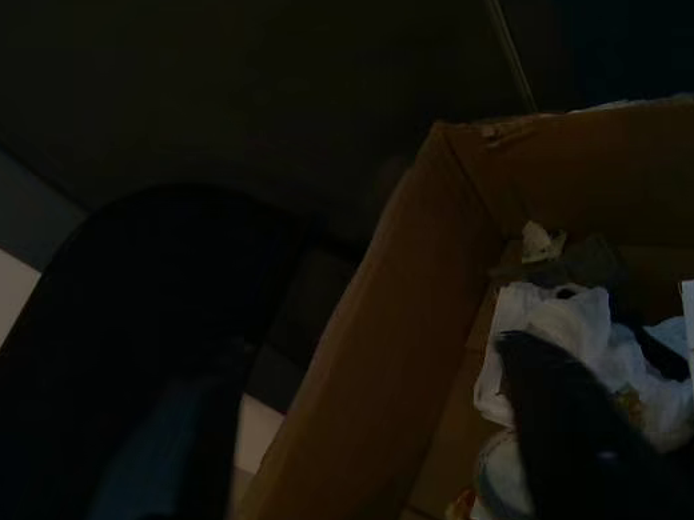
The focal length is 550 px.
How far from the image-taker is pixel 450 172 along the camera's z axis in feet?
1.361

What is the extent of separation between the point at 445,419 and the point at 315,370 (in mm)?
128

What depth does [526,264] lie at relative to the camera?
1.395 feet

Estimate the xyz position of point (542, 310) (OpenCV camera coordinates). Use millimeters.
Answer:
(109, 28, 303)

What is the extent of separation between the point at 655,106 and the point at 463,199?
14.2 centimetres

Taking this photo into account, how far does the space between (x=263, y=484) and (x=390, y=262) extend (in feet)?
0.507

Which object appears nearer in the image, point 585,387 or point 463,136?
point 585,387

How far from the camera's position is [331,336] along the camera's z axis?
1.067 ft

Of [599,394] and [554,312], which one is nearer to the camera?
[599,394]

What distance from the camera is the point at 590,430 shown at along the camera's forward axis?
7.3 centimetres

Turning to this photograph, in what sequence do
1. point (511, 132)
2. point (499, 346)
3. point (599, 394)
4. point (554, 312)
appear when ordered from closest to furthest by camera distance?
point (599, 394) → point (499, 346) → point (554, 312) → point (511, 132)

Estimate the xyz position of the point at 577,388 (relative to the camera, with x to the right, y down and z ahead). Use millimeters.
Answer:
(35, 19, 81)

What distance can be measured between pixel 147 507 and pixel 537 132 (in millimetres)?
371

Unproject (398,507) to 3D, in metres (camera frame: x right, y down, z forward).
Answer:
(0.036, 0.172, 0.370)

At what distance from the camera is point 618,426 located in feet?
0.244

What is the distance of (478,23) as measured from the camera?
50.2 centimetres

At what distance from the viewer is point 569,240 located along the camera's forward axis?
0.432 meters

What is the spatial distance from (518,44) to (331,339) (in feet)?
1.155

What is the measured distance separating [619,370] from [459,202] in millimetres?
177

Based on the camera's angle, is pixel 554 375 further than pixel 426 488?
No

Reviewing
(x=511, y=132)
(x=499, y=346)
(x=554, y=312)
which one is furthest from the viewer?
(x=511, y=132)

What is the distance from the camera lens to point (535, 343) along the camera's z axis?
10.1 cm

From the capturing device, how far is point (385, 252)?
34.8 centimetres
